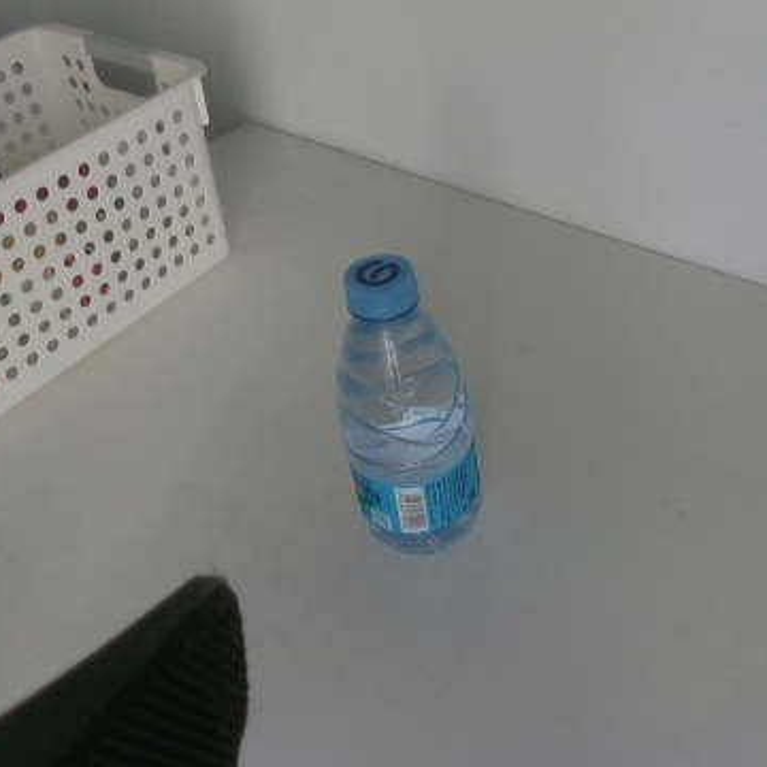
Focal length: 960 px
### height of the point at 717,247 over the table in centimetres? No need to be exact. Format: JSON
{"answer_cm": 2}

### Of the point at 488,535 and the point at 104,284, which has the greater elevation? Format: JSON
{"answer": "point at 104,284"}

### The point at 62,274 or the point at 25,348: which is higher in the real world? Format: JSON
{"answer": "point at 62,274"}

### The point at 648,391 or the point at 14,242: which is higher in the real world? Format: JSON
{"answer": "point at 14,242"}

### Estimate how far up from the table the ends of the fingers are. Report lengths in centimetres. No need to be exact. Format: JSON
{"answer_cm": 29}

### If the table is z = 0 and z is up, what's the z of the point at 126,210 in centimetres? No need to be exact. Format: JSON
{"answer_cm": 8}

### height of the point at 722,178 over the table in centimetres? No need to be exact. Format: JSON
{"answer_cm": 8}

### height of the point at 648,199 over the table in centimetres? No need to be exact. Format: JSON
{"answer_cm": 4}

